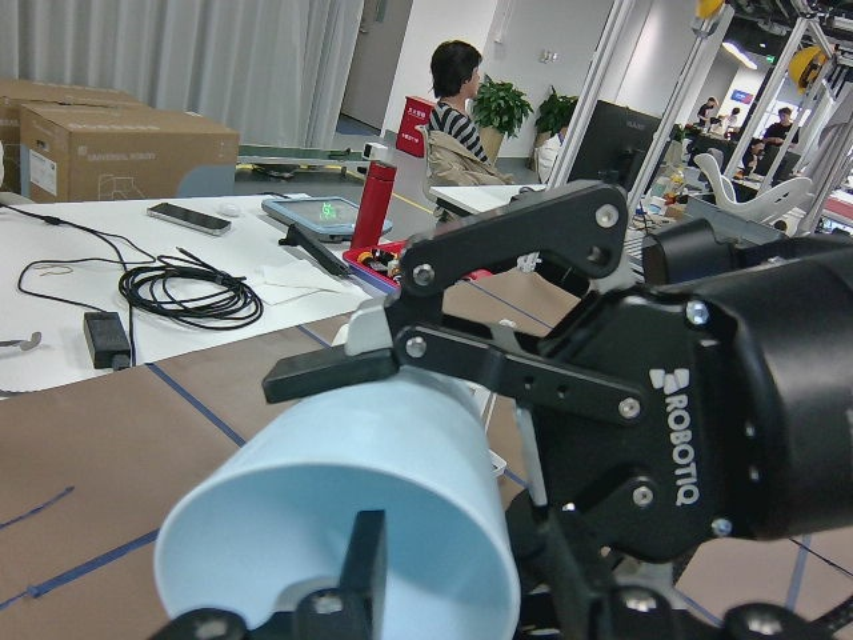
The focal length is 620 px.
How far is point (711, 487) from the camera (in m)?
0.168
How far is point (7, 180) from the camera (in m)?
2.800
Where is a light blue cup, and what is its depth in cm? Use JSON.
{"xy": [256, 539], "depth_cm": 17.0}
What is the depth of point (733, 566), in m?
0.723
